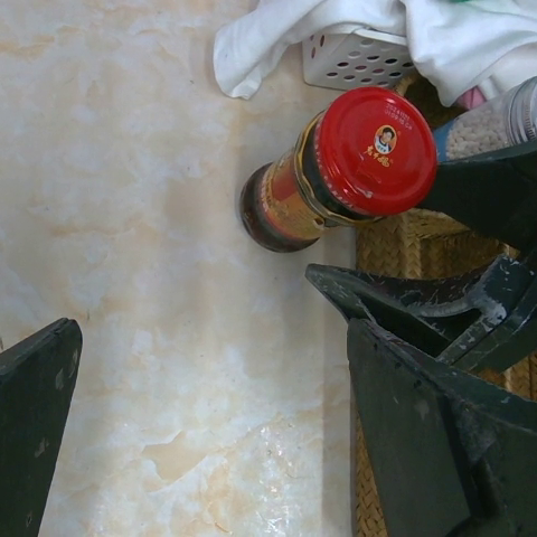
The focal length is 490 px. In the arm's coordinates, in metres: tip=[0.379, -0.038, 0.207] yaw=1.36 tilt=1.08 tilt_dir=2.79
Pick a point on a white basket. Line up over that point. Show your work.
White basket: pixel (352, 58)
Going straight down, the gripper lands at: (139, 348)
Offset right in the picture ~ 0.138 m
Offset up in the picture ~ 0.204 m
Picture right, in the arm's axes = (cos(yaw), sin(yaw)) = (cos(1.36), sin(1.36)) = (0.209, 0.978)
Picture up, in the arm's axes = (-sin(yaw), cos(yaw)) = (-0.978, 0.209)
Move = offset right * picture right + offset up * picture up = 0.138 * (0.209, 0.978) + 0.204 * (-0.978, 0.209) = (-0.171, 0.178) m
New position = tip + move = (0.379, -0.038) + (-0.171, 0.178) = (0.208, 0.140) m
Distance to move = sqrt((-0.171)**2 + 0.178**2) = 0.247 m
Lined up to begin with (within 0.02 m)? 0.247 >= 0.02, so no
